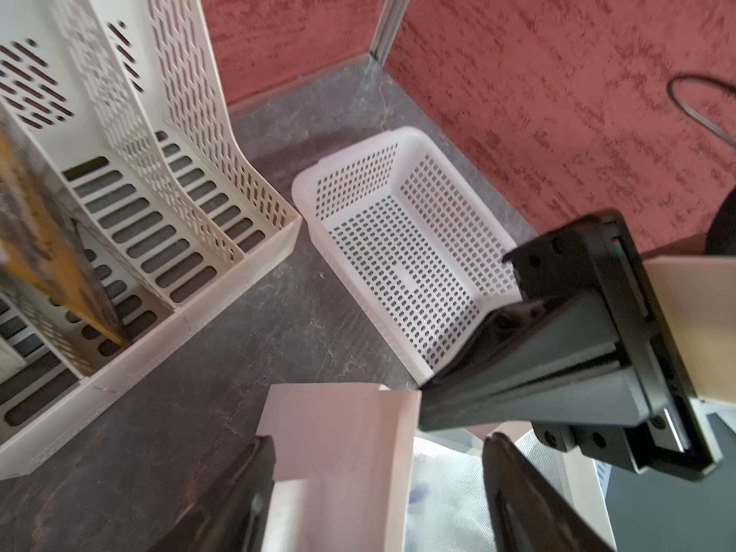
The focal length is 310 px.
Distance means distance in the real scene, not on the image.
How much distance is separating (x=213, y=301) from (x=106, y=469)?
172mm

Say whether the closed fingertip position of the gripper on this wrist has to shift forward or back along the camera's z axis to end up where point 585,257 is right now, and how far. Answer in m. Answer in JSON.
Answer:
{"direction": "forward", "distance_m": 0.022}

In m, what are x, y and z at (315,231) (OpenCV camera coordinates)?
(-0.060, -0.049, 0.365)

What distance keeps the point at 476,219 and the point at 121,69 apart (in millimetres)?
445

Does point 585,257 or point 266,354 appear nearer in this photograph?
point 585,257

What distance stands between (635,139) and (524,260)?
0.61m

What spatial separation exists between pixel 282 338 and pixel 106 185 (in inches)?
11.06

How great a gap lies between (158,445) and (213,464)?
58 mm

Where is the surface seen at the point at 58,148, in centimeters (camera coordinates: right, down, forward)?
(-35.8, -13.9, 37.1)

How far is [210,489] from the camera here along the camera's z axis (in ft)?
0.24

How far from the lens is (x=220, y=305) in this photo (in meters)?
0.37

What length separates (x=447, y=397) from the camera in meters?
0.11

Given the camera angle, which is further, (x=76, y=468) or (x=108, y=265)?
(x=108, y=265)

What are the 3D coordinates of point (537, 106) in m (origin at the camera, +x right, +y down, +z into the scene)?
(0.341, -0.320, 0.610)

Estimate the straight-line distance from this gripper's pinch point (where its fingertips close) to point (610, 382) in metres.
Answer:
0.09

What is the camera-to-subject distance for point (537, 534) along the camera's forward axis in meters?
0.06

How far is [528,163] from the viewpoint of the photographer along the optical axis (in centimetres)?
68.4

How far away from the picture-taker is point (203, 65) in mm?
321

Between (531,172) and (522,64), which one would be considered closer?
(522,64)

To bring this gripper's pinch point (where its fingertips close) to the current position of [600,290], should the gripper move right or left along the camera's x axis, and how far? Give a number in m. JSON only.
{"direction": "right", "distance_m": 0.084}

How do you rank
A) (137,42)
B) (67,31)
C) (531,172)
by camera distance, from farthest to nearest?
(531,172) > (137,42) > (67,31)

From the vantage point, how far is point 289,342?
40.8cm

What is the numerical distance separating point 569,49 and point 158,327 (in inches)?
28.67

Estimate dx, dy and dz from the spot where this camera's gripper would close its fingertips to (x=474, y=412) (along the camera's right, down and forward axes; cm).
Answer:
(3.6, -0.3, 1.8)

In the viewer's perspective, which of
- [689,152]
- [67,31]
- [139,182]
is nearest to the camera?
[67,31]

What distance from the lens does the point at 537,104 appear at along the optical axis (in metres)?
0.61

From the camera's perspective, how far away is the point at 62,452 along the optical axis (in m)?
0.30
